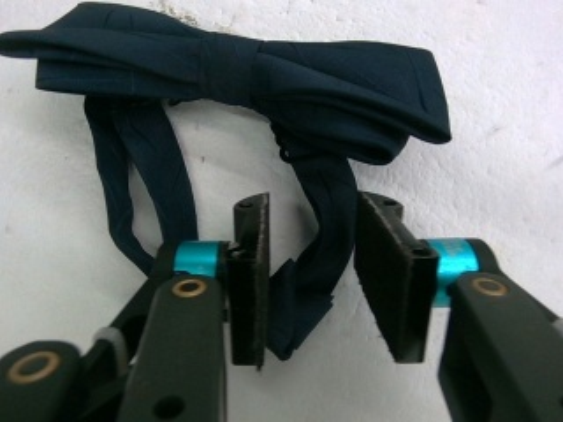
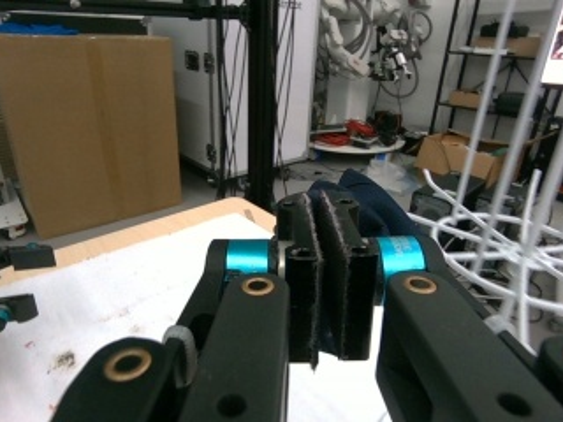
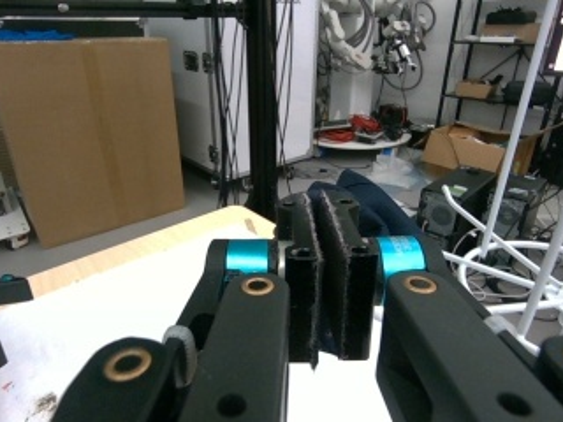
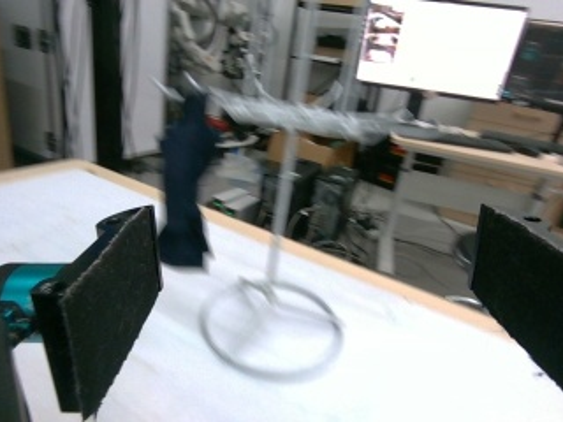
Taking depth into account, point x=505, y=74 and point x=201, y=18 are two hundred thirty centimetres apart.
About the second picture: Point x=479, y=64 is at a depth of three hundred twelve centimetres.
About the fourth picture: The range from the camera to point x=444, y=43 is one hundred sixty centimetres.
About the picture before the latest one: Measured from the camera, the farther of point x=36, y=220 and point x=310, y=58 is point x=310, y=58.
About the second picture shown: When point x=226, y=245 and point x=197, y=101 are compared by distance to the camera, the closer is point x=226, y=245.
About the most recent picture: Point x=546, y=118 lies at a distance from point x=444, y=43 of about one hundred four centimetres.
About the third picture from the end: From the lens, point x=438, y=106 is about three hundred thirty-two centimetres away.
